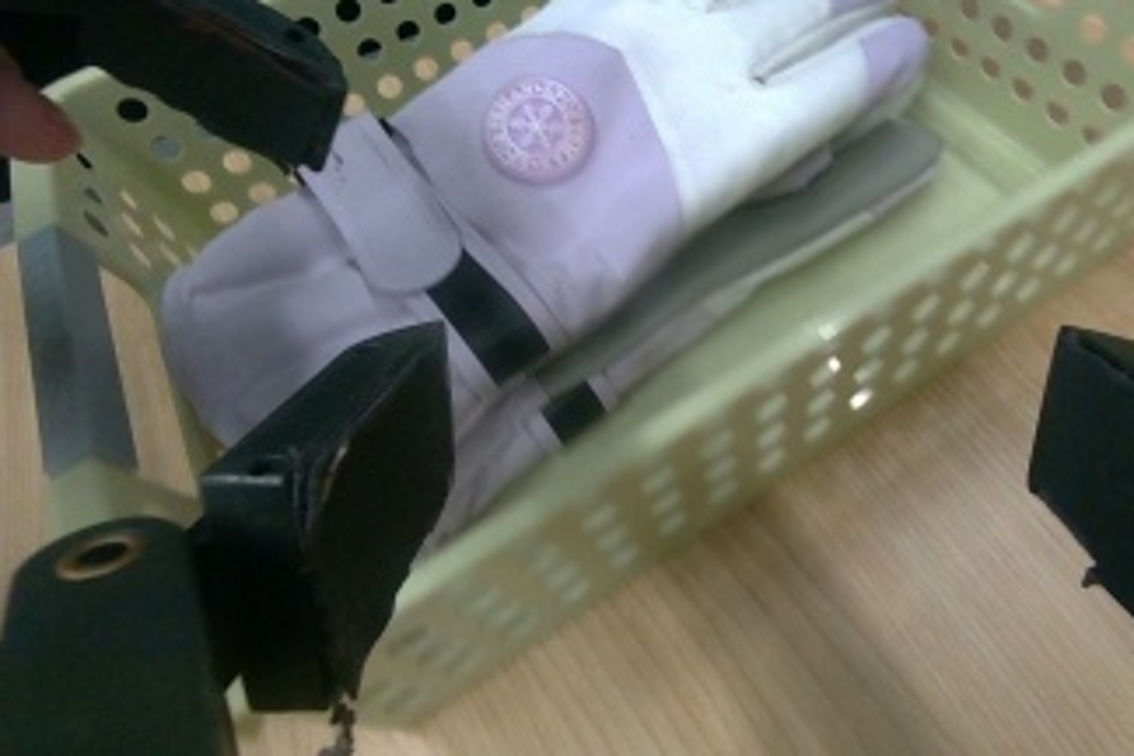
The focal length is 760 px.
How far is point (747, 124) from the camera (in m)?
0.21
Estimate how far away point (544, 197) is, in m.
0.20
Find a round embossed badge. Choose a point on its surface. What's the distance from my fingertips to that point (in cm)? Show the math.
Where the fingertips would meet: at (727, 379), depth ≈ 11.2 cm
Round embossed badge: at (537, 120), depth ≈ 20.7 cm
Forward = object depth − fingertip depth = 20.7 − 11.2 = 9.5 cm
Right of the fingertips ≈ -4.4 cm
Down from the fingertips ≈ -6.5 cm
Straight-line distance = √(forward² + right² + down²) = √(9.5² + (-4.4)² + (-6.5)²) = 12.3 cm
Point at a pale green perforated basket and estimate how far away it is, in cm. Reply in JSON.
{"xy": [1079, 96], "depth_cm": 24.1}
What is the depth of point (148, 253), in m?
0.23
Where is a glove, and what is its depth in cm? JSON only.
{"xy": [491, 211], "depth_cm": 20.1}
